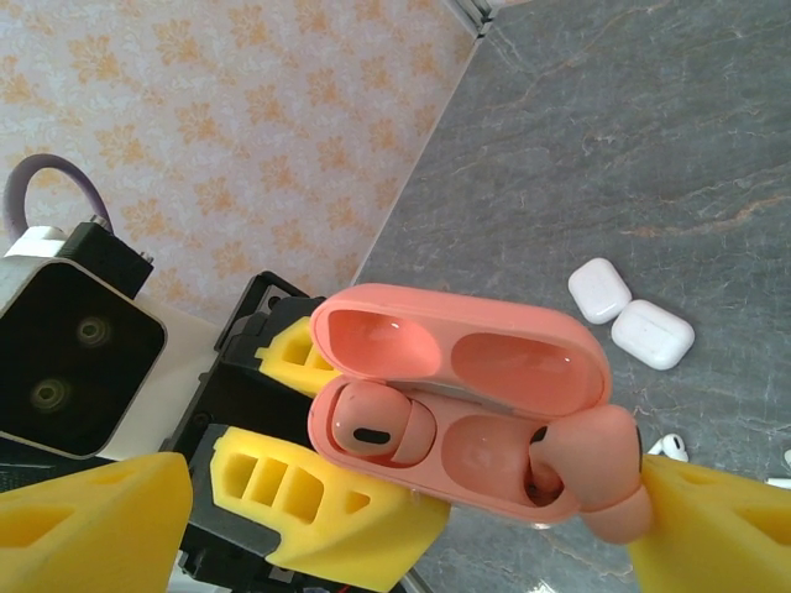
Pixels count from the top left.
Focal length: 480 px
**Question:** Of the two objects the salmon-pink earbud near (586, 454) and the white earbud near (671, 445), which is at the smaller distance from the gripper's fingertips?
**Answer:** the salmon-pink earbud

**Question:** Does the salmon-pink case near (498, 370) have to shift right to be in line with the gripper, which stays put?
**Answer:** no

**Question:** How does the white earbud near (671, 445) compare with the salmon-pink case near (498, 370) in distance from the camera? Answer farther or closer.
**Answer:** farther

